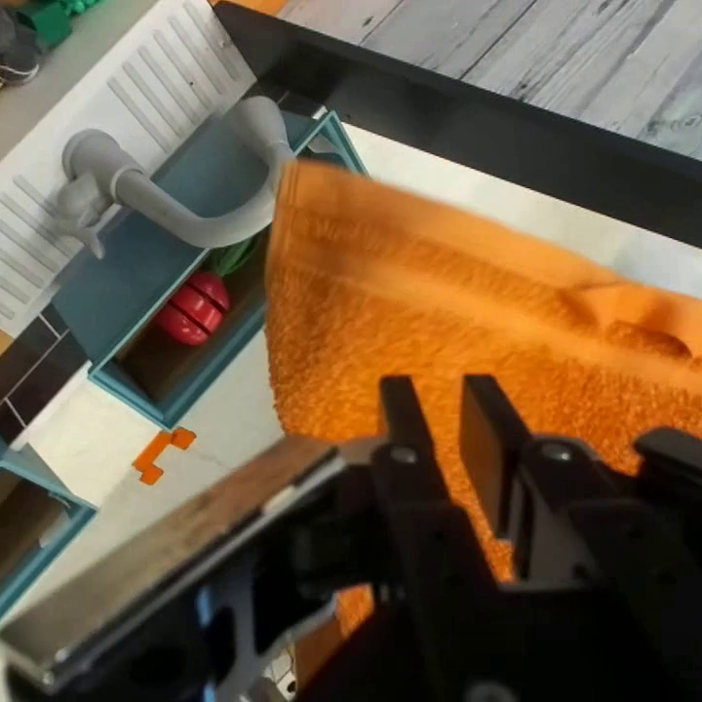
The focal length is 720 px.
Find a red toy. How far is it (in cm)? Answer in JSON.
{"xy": [189, 318], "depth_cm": 57.3}
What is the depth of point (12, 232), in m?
0.587
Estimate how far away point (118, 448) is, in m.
0.626
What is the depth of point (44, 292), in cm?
62.1
